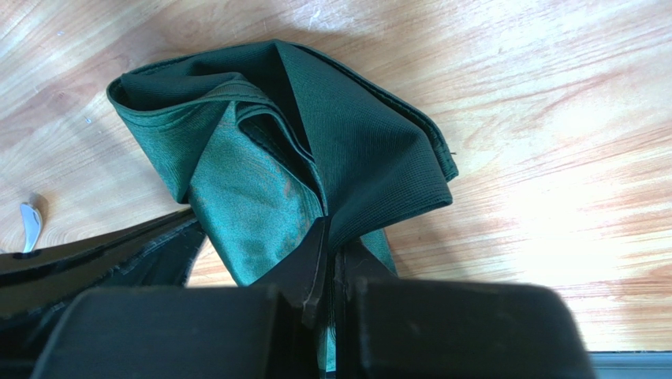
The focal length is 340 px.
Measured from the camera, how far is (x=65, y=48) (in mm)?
153

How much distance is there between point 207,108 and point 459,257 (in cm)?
14.8

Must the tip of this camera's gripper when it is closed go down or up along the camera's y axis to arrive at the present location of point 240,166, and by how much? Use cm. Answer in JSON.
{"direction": "up", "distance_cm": 2.7}

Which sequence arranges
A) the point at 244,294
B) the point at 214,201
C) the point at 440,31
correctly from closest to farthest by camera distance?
the point at 244,294 → the point at 440,31 → the point at 214,201

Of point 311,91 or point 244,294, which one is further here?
point 311,91

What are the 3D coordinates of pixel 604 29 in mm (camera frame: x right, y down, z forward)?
(88, -51, 109)

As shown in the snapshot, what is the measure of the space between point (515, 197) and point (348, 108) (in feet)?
0.30

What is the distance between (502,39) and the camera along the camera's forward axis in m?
0.12

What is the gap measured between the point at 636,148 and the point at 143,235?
21.9 centimetres

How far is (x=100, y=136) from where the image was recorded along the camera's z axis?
0.603 feet

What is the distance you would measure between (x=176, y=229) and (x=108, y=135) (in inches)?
2.51

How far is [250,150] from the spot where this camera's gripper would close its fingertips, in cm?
4.9

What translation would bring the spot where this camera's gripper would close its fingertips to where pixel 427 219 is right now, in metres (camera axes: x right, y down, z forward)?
(0.050, -0.001, 0.025)

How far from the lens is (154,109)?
13.8 cm

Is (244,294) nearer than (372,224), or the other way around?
(244,294)

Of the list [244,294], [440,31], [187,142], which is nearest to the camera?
[244,294]

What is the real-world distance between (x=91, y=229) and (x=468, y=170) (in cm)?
25.6

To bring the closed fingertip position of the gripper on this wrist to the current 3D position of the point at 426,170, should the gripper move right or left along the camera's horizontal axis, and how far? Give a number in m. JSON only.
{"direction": "right", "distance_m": 0.031}

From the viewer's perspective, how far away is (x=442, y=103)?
0.440ft

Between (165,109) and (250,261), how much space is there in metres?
0.10

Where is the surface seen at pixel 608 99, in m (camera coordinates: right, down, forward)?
(0.100, -0.031, 0.121)

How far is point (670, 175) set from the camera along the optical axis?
13.4cm

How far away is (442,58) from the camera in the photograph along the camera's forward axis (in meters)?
0.12

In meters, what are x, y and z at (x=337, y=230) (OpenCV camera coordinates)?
(0.002, 0.015, 0.118)

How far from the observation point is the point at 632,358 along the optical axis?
212mm

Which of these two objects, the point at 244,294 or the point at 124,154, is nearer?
the point at 244,294

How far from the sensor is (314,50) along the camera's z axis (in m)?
0.13
